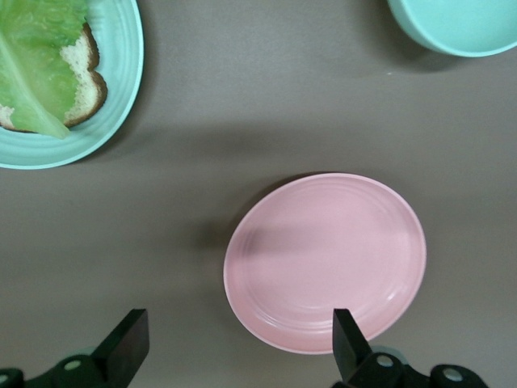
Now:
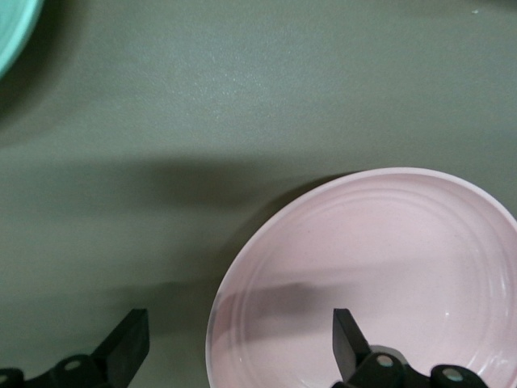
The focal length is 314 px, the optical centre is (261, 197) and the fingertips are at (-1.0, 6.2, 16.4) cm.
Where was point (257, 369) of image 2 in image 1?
[252, 279]
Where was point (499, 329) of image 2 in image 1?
[405, 270]
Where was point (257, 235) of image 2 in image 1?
[264, 200]
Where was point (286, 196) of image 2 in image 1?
[279, 182]
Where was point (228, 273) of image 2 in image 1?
[243, 219]
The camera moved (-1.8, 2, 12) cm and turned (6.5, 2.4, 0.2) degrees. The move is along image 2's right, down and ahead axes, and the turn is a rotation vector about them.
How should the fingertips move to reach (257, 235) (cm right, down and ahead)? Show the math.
Same point in image 1: (264, 200)
Lens distortion: small
With the camera's turn undone = (264, 200) rotated by (-6.5, -2.4, -0.2) degrees = (251, 236)
Shift in x = 251 - 257 = -6 px, too small to triangulate
Depth by eye ≈ 15.7 cm
Right of the camera = (x - centre x) · depth / focal length = (257 - 261) · 15.7 / 314 = -0.2 cm
Down from the camera = (y - centre y) · depth / focal length = (235 - 197) · 15.7 / 314 = 1.9 cm
Offset = (right, down, depth) - fingertips = (-0.2, 1.9, 15.7) - (-1.0, 6.2, 16.4) = (0.8, -4.3, -0.7) cm
Would closing now pinch that exact spot? no
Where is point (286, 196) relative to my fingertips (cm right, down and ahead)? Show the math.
Same point in image 1: (279, 182)
Lens distortion: small
With the camera's turn undone = (279, 182) rotated by (-6.5, -2.4, -0.2) degrees = (266, 218)
Shift in y = 218 - 196 = 22 px
Pixels from centre = 218 - 197 = 21 px
Depth = (focal length · move down - pixels from centre · move ahead) / shift = (314 · 2 - 21 · 12) / 22 = (628 - 252) / 22 = 376 / 22 = 17.1 cm
Right of the camera = (x - centre x) · depth / focal length = (286 - 261) · 17.1 / 314 = 1.4 cm
Down from the camera = (y - centre y) · depth / focal length = (196 - 197) · 17.1 / 314 = -0.1 cm
Offset = (right, down, depth) - fingertips = (1.4, -0.1, 17.1) - (-1.0, 6.2, 16.4) = (2.4, -6.3, 0.7) cm
Would closing now pinch that exact spot? no
